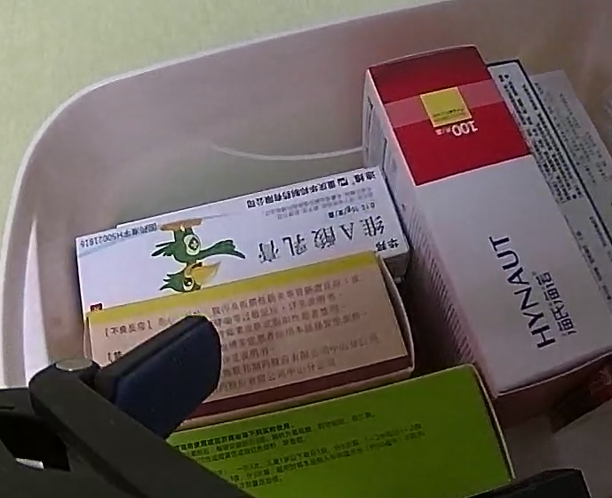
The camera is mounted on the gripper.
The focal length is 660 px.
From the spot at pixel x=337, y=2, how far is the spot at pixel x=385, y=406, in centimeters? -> I'd say 31.2 cm.
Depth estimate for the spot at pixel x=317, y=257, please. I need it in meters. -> It's about 0.245 m away.
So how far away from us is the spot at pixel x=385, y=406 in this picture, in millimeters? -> Approximately 198 mm.
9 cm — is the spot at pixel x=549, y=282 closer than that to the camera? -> No
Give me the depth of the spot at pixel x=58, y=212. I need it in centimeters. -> 24.6 cm or so.
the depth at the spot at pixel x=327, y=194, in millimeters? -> That's 257 mm.
